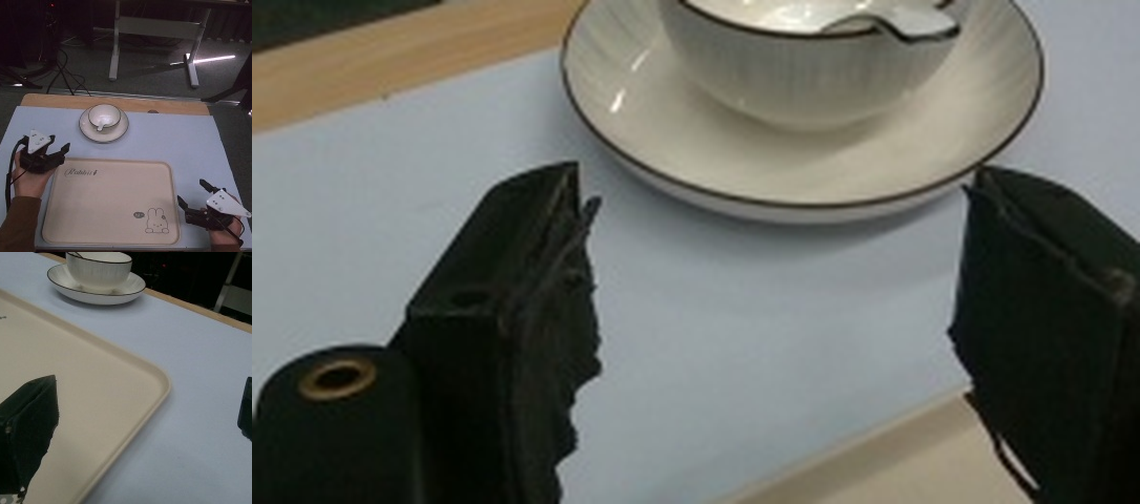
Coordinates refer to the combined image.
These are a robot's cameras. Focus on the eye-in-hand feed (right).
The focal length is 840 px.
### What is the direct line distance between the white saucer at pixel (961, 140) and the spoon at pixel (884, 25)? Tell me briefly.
About 7.8 centimetres, straight-line.

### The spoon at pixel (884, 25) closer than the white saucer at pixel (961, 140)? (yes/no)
yes

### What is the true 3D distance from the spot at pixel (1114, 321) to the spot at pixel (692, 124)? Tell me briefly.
About 25.7 centimetres apart.

